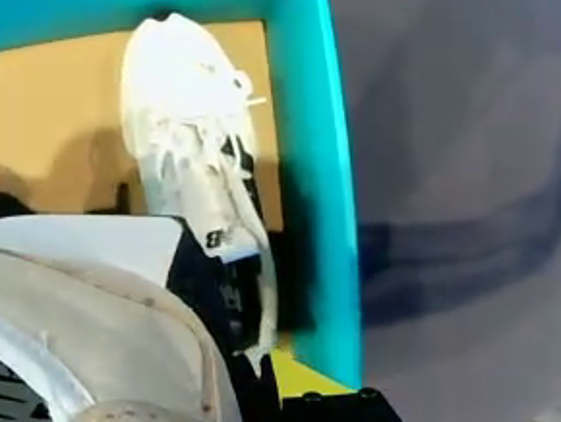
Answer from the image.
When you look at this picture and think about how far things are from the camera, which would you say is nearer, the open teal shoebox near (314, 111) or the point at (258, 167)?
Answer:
open teal shoebox near (314, 111)
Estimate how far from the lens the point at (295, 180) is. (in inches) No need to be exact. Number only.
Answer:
14
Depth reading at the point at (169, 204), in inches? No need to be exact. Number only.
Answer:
10
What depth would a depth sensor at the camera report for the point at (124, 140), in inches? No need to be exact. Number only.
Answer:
14
